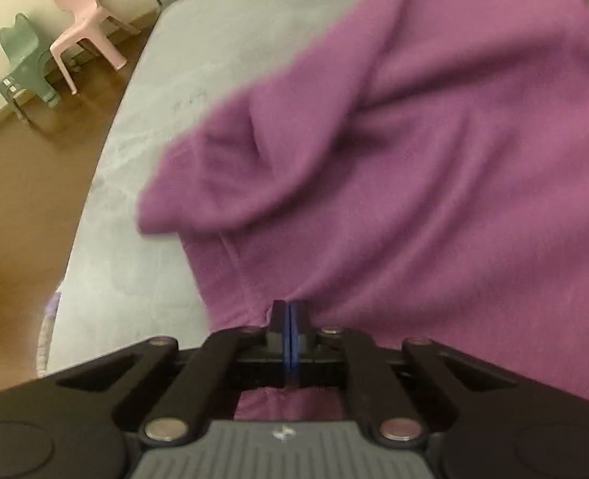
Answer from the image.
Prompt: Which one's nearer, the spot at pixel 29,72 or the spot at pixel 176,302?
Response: The spot at pixel 176,302 sits closer.

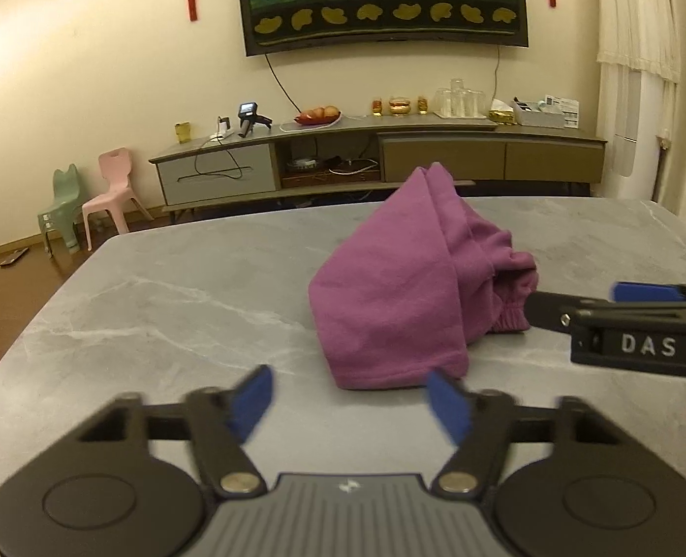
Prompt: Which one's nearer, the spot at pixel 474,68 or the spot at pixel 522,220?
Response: The spot at pixel 522,220 sits closer.

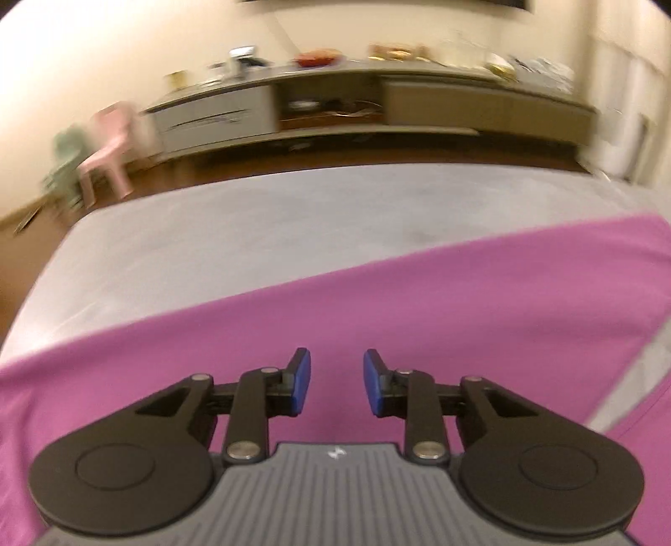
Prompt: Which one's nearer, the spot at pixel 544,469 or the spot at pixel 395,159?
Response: The spot at pixel 544,469 sits closer.

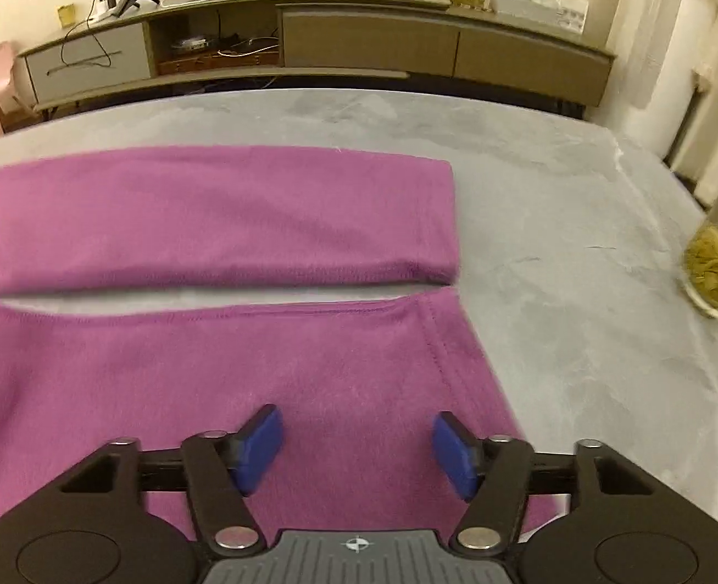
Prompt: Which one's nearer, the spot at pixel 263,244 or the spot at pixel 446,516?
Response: The spot at pixel 446,516 sits closer.

